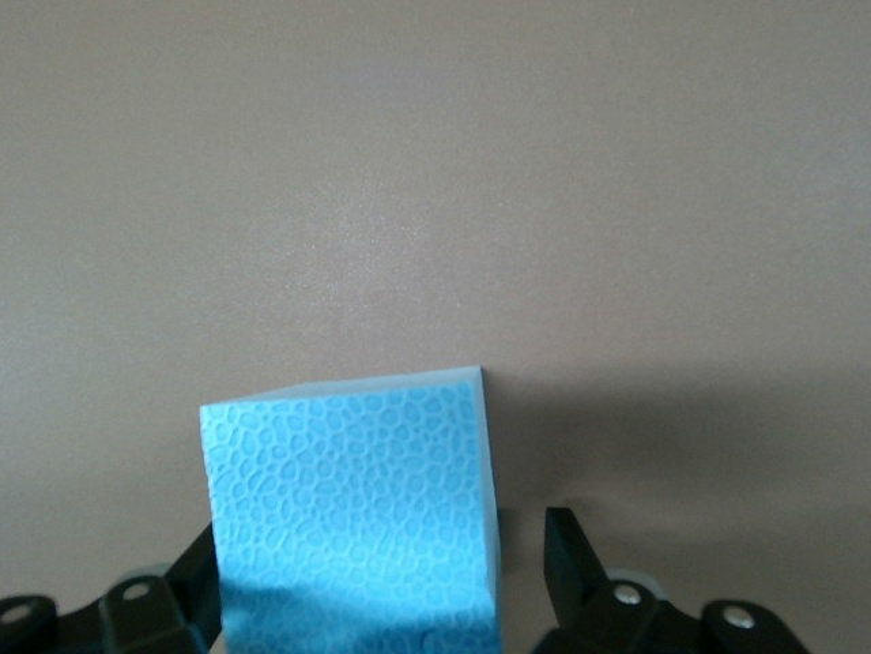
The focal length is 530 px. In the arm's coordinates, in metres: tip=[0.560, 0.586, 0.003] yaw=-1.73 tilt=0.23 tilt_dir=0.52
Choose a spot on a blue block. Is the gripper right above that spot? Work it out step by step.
Blue block: pixel (351, 496)
Spot straight below the gripper: (404, 521)
Offset right in the picture ≈ 0.001 m
Offset up in the picture ≈ 0.023 m
Picture right, in the arm's axes = (cos(yaw), sin(yaw)) = (cos(-1.73), sin(-1.73)) = (-0.159, -0.987)
Picture up, in the arm's axes = (-sin(yaw), cos(yaw)) = (0.987, -0.159)
Move = offset right × picture right + offset up × picture up = 0.001 × (-0.159, -0.987) + 0.023 × (0.987, -0.159) = (0.023, -0.005) m
Goal = tip + move = (0.560, 0.586) + (0.023, -0.005) = (0.583, 0.581) m
Distance to move = √(0.023² + (-0.005)²) = 0.024 m
Lined up (within 0.02 m)? 0.024 ≥ 0.02, so no
